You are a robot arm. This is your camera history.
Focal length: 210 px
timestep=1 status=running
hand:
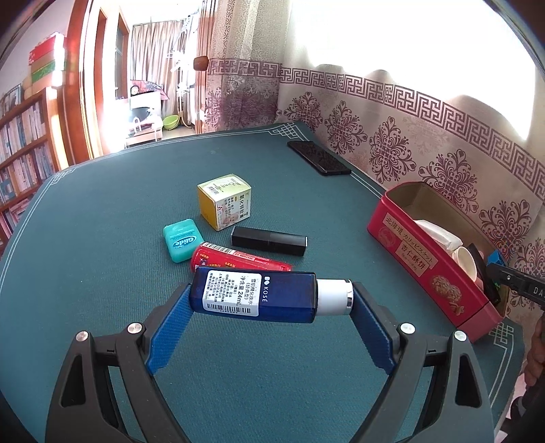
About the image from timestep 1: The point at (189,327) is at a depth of 156 mm.
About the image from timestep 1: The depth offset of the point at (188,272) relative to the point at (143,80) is -2838 mm.
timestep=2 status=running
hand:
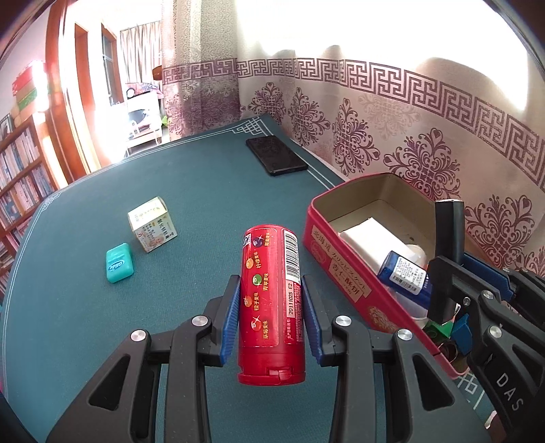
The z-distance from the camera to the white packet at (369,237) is 201 mm.
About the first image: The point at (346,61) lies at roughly 349 mm from the camera.
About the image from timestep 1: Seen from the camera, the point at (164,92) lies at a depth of 3368 mm.
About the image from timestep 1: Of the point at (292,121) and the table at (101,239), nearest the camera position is the table at (101,239).
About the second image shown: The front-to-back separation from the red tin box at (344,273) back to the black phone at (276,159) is 198 mm.
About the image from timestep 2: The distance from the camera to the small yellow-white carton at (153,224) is 229 mm.
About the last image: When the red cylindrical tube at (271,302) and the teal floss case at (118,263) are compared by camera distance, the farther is the teal floss case.
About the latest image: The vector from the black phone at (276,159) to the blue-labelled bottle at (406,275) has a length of 320 mm.
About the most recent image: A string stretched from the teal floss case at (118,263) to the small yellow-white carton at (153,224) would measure 70 mm.
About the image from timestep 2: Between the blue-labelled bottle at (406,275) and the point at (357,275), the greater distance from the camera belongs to the point at (357,275).
